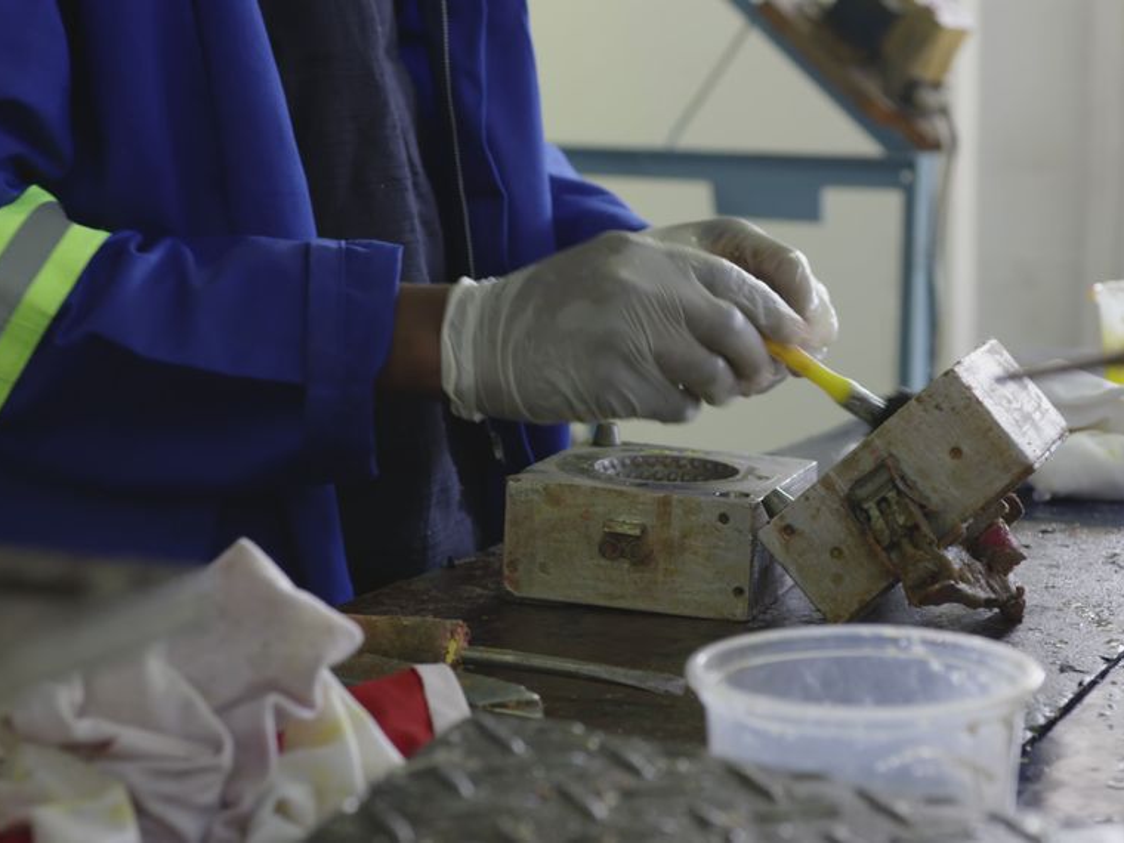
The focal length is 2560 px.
For my depth test, please say which of the yellow-handled tool near (833, 383) and the plastic cup near (873, 707) is the farther object. the yellow-handled tool
For this photo, is the crumpled cloth near (1105, 439) or the metal rod near (576, 669) closer to the camera? the metal rod
Distance, the yellow-handled tool near (833, 383) to the metal mold box near (648, 530)? 0.4 feet
For the log: distance between the plastic cup near (873, 707) and the metal rod near (576, 669)? 0.8 feet
Find the real distance, not the image one, between the crumpled cloth near (1105, 439) and the white latex glove near (617, 332). 1.2 feet
For this image, determine the depth of the metal mold box near (648, 530). 3.9 feet
How far is point (101, 425) from where the picture was taken? 4.0 feet
